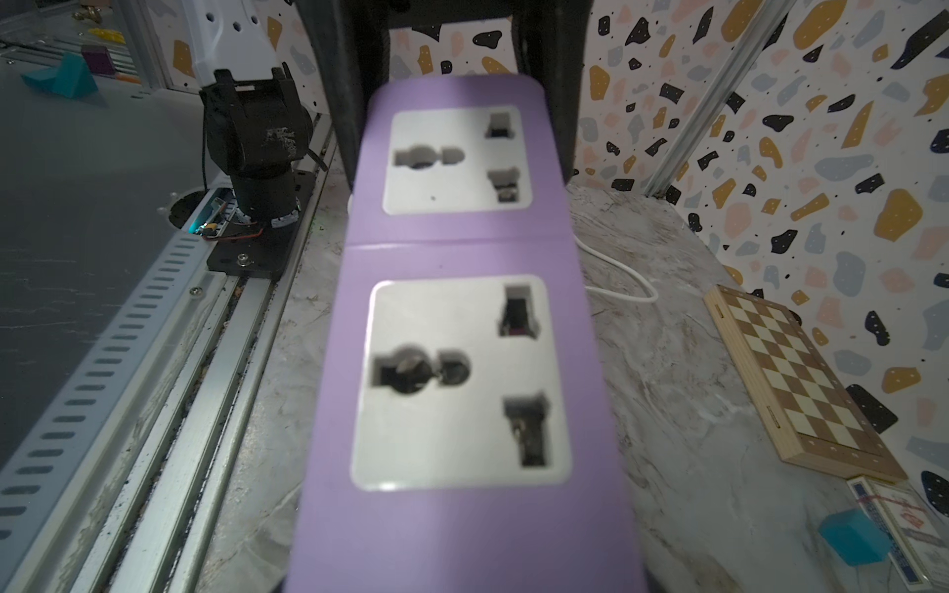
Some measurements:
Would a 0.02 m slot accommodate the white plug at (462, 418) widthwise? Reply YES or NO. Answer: NO.
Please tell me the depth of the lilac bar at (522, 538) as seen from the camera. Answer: 0.043 m.
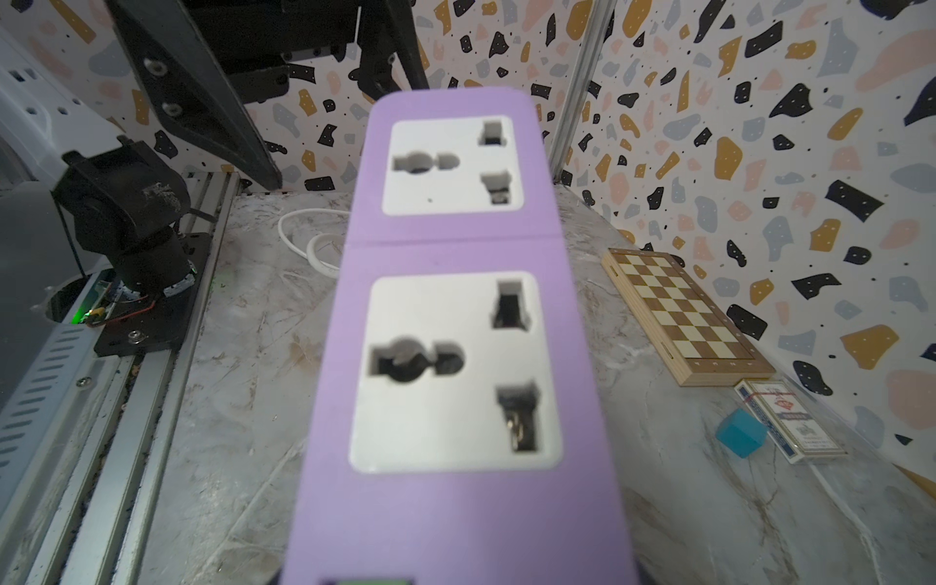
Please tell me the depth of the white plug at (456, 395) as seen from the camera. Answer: 0.052 m.
